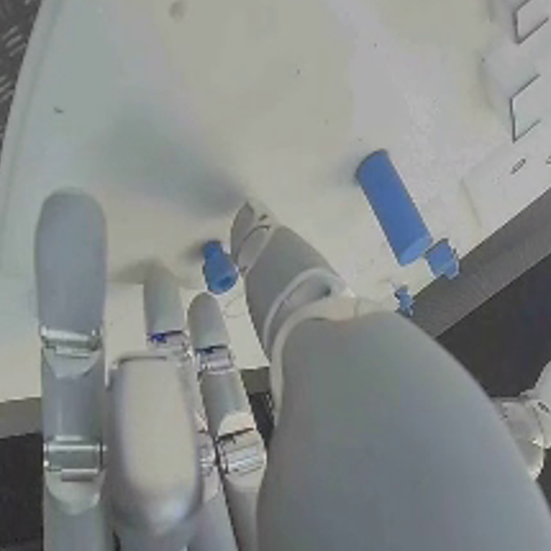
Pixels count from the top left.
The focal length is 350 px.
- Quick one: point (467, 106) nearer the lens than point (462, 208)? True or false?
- True.
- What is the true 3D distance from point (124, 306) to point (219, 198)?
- 7.1 centimeters.
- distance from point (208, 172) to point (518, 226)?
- 37.4 centimeters.
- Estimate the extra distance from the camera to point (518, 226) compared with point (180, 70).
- 24.6 centimeters.
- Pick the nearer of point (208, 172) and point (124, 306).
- Point (208, 172).
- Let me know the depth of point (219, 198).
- 14.9 centimeters.
